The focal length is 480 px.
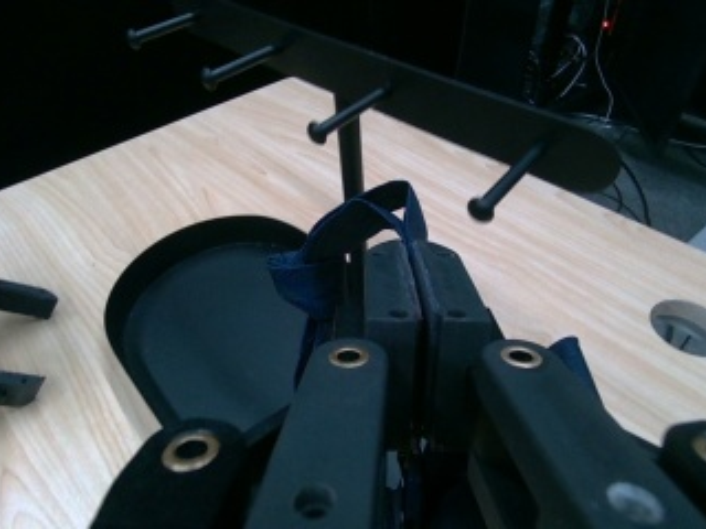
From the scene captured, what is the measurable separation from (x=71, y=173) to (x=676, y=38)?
4.913ft

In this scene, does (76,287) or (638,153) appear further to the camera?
(638,153)

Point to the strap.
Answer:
(343, 250)

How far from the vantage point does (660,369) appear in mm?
295

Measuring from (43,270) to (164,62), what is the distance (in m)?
0.62

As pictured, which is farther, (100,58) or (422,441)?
(100,58)

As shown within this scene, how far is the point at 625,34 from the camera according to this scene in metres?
1.58

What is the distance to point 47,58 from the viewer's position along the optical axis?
2.483 ft

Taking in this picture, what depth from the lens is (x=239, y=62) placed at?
0.21 m

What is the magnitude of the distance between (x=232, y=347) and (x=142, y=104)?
73.3 centimetres

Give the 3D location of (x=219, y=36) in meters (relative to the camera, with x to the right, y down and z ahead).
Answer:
(-0.070, -0.120, 0.253)

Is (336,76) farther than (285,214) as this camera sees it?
No

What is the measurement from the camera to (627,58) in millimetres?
1557

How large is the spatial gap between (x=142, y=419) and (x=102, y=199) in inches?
10.29

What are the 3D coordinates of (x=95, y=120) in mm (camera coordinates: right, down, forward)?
(-449, -253, 849)

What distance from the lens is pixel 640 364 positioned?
11.77 inches

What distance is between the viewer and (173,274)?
383 mm

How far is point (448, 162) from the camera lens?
48.0 cm
